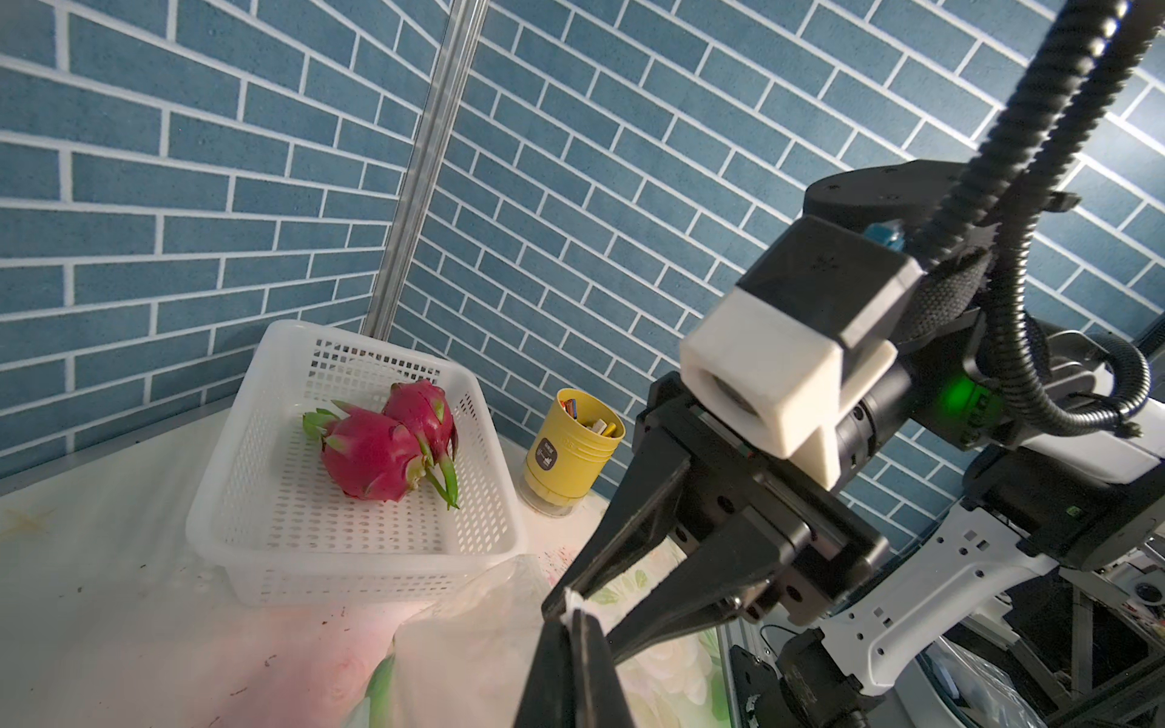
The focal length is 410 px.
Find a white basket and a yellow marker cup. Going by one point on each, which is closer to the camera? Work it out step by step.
White basket: pixel (353, 541), depth ~ 43.0 cm
Yellow marker cup: pixel (571, 453), depth ~ 56.9 cm
Compare the depths: 43.0 < 56.9
Closer to the camera: white basket
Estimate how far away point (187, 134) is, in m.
0.35
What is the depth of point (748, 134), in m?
0.56
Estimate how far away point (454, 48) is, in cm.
57.8
